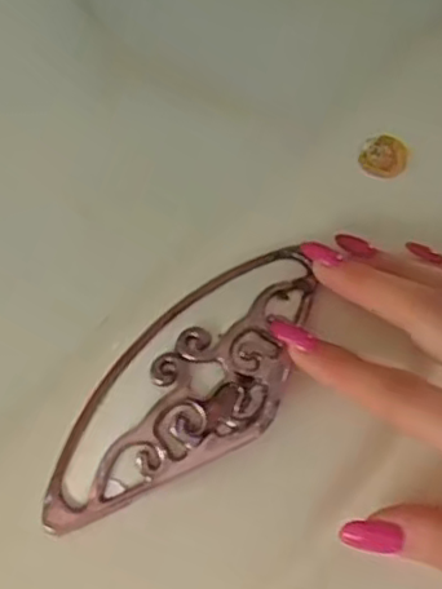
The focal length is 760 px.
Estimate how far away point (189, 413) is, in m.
0.248
